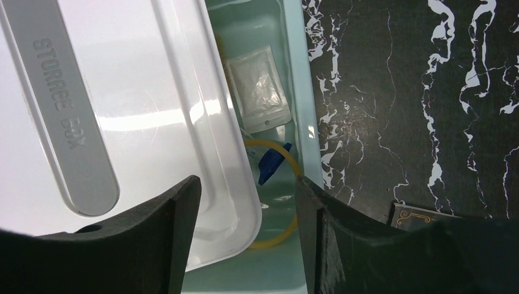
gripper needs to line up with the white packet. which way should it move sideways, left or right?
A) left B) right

B

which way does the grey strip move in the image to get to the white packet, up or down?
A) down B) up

A

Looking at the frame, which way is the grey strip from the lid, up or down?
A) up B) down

A

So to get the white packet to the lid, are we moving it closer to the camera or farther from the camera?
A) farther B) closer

B

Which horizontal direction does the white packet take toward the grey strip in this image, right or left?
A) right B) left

B

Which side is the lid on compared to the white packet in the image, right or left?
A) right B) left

B

